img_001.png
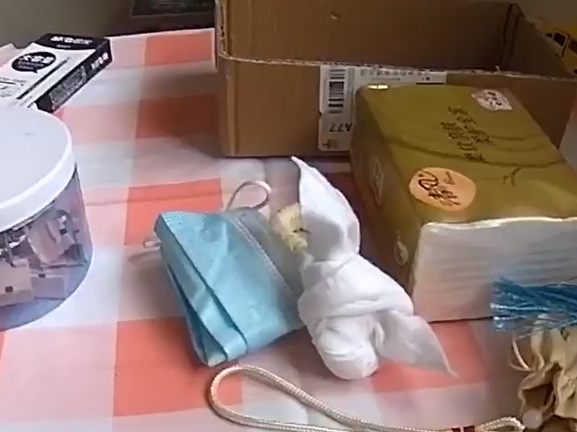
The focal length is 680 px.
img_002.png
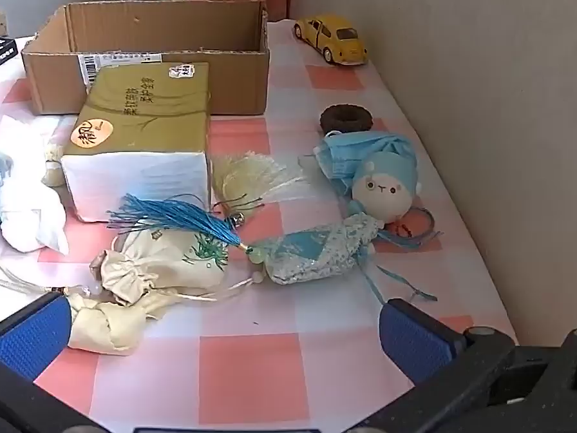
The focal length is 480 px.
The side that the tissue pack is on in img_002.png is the left.
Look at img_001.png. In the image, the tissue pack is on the right.
